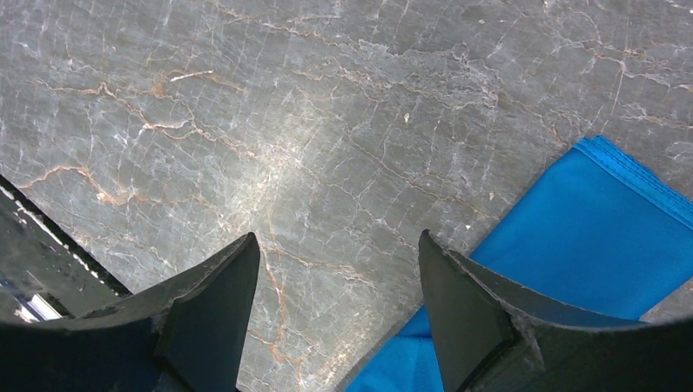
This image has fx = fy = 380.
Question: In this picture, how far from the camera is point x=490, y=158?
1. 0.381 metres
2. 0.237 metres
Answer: 2.

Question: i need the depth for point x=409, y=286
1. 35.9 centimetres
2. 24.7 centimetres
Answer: 2.

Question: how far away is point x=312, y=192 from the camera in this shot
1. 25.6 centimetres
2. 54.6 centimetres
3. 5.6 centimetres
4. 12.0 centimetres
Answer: 1.

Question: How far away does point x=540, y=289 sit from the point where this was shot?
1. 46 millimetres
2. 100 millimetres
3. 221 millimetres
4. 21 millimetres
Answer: 3.

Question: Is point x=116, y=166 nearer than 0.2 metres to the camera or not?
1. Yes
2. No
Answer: 2.

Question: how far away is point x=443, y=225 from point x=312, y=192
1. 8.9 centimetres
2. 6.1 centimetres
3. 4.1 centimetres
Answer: 1.

